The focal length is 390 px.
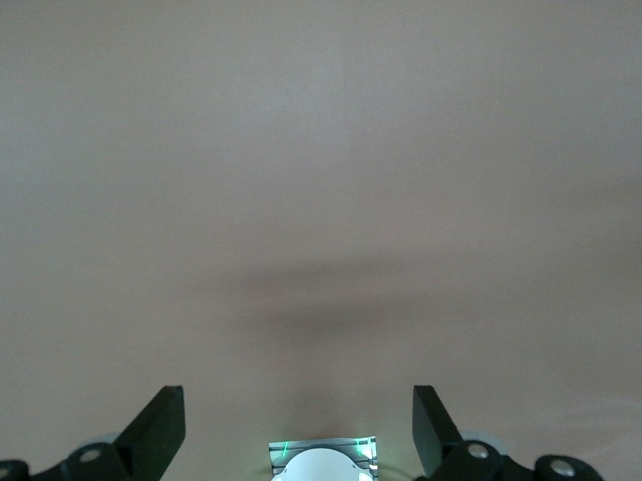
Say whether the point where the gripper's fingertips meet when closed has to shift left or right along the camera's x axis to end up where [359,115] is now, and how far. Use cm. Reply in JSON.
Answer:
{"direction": "right", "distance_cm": 6.2}

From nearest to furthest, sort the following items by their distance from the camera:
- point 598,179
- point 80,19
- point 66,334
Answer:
point 80,19 < point 598,179 < point 66,334

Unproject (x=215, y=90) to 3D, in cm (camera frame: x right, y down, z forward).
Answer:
(-15.8, -22.4, 56.2)

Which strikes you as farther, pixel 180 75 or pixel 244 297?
pixel 244 297

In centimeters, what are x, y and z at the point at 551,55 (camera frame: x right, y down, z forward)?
(32.2, -26.9, 54.6)

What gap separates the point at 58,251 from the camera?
62.0cm

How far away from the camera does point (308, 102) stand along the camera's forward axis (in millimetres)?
565

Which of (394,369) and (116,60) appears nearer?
(116,60)

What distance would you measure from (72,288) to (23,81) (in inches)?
12.53

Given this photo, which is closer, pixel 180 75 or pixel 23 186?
pixel 180 75

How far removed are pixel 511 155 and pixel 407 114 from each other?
0.168m

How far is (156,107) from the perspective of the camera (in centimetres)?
56.9

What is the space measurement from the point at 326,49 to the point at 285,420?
608 millimetres

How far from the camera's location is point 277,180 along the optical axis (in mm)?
591

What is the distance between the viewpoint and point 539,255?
0.612m

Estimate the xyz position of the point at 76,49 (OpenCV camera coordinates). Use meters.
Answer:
(-0.354, -0.280, 0.552)

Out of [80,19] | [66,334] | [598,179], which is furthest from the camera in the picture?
[66,334]

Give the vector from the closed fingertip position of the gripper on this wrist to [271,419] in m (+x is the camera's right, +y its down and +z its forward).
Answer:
(-0.083, 0.247, 0.521)

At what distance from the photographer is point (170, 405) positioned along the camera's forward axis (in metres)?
0.136

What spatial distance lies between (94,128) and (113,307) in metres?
0.284

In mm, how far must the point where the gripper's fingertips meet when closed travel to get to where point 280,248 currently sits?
458

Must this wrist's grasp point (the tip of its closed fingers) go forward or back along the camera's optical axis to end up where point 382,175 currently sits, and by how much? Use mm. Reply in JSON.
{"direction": "forward", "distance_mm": 423}

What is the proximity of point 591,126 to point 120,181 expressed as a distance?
0.711 m

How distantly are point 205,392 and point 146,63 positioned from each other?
534 mm

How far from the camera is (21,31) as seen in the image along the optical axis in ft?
1.797

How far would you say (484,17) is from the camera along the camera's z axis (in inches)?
21.11

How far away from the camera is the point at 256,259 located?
0.619m
